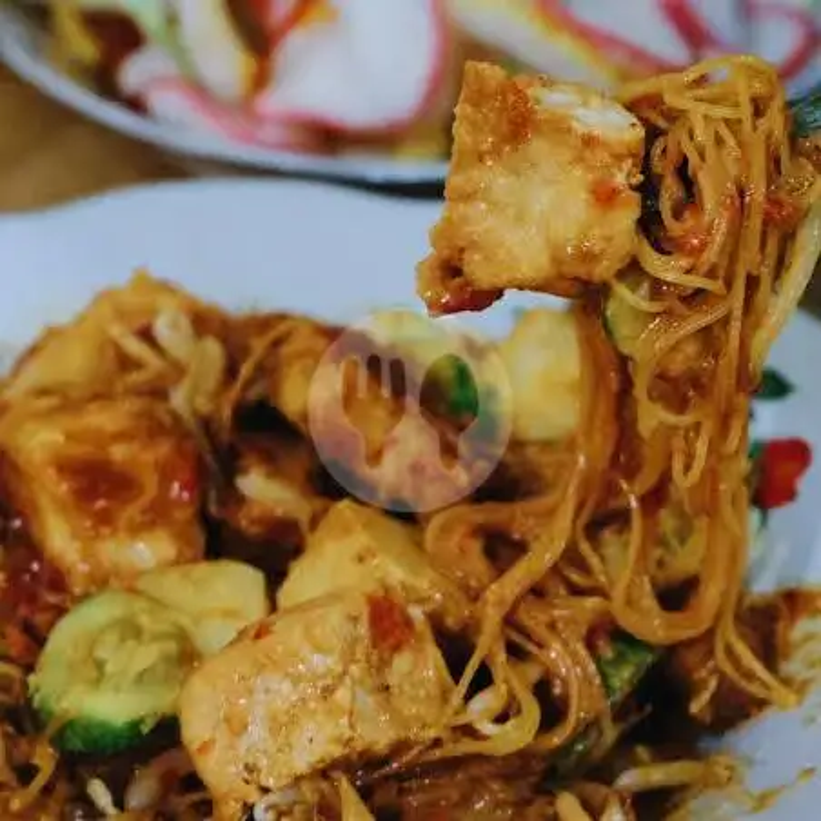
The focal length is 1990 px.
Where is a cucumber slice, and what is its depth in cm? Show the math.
Pixel: (111, 672)
Edges: (53, 740), (168, 609)
Span in pixels = √((168 - 53)² + (740 - 609)²) = 174 px
Physical span ≈ 3.1 cm
Depth = focal length · physical span / span in pixels = 1990 · 3.1 / 174 = 35.5 cm
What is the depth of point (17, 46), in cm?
50.6
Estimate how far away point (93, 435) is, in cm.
37.9
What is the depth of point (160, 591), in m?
0.367
